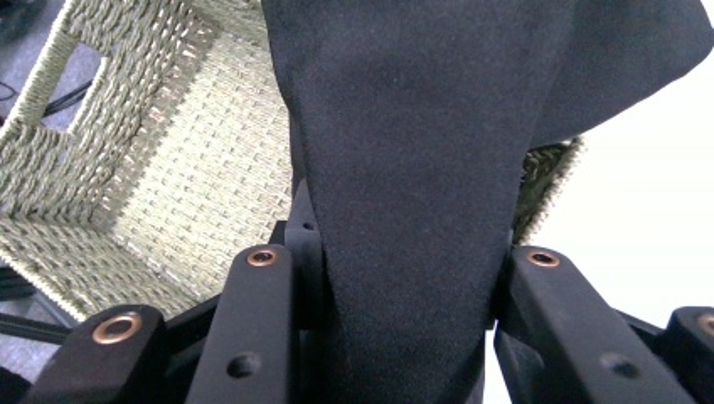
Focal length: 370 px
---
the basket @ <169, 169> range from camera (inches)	15.0
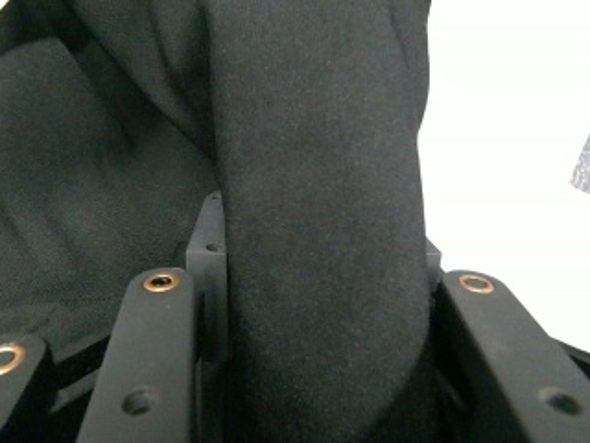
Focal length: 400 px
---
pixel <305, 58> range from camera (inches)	3.2
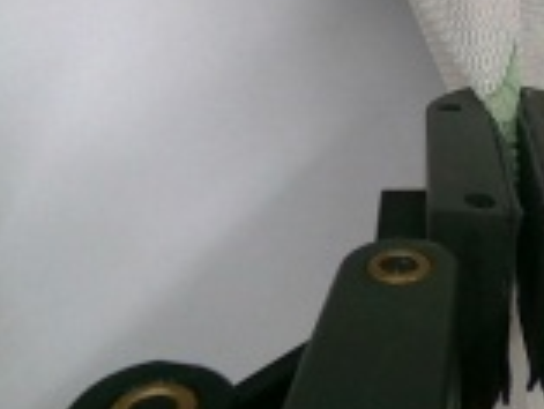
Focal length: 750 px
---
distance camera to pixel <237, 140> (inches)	6.5
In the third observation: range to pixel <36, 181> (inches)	6.4
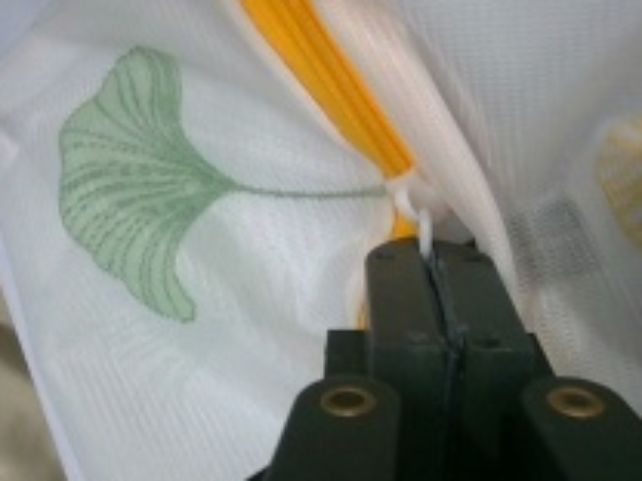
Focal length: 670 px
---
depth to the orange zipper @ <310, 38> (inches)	3.8
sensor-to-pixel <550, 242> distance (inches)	3.7
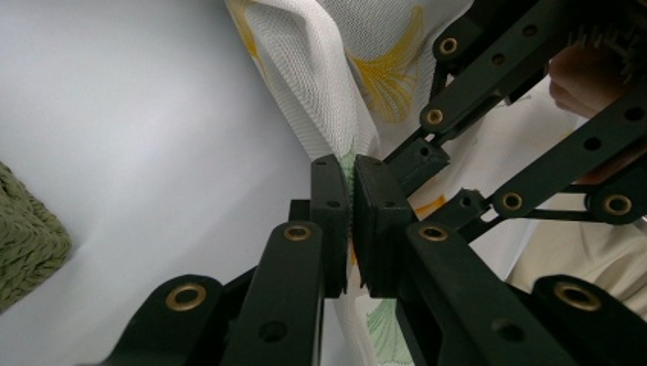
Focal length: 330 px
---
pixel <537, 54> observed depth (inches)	3.9
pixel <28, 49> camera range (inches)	6.2
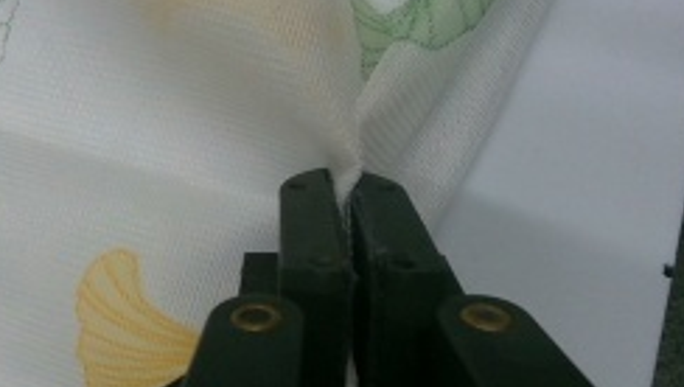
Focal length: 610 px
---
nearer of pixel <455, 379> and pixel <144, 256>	pixel <455, 379>
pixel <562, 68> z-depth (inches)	5.1
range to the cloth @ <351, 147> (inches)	4.1
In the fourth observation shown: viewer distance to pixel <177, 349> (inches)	4.3
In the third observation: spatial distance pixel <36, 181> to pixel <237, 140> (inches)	1.6
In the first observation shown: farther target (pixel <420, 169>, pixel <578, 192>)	pixel <578, 192>
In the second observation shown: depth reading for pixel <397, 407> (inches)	2.6
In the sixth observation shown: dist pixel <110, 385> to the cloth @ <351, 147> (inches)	2.6
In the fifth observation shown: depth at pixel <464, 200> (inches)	4.4
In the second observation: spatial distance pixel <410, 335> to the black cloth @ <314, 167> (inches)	1.3
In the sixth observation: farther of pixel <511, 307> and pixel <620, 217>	pixel <620, 217>
